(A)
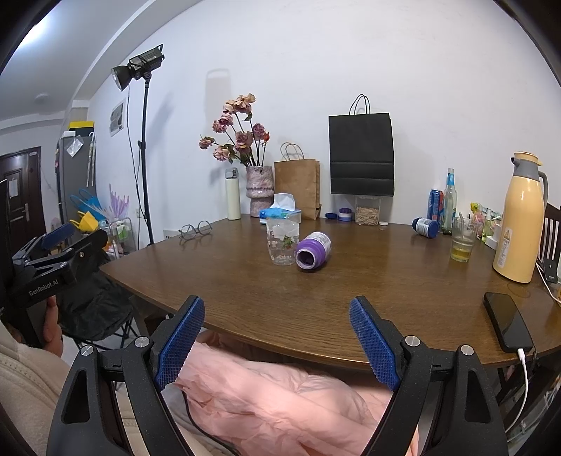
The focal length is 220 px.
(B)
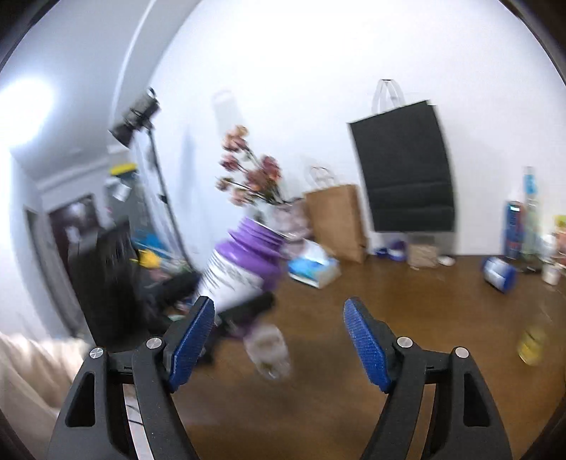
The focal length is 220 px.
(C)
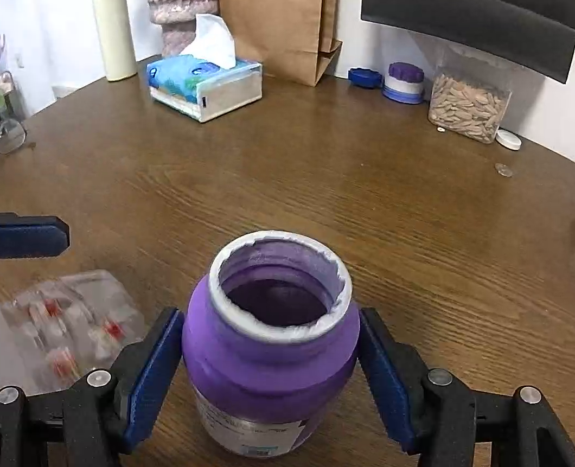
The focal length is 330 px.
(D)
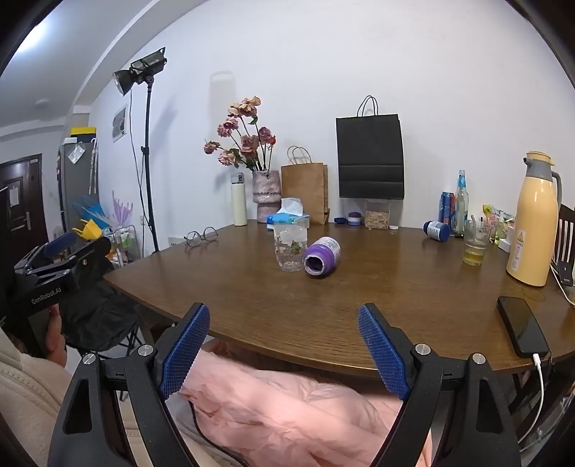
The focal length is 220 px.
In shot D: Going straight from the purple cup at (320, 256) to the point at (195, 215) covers 1162mm.
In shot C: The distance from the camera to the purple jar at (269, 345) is 82mm.
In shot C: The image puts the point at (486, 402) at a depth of 70mm.
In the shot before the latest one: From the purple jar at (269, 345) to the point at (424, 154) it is 325mm.
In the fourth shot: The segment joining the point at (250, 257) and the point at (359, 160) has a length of 542mm.
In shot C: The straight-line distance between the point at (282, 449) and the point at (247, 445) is 15mm.
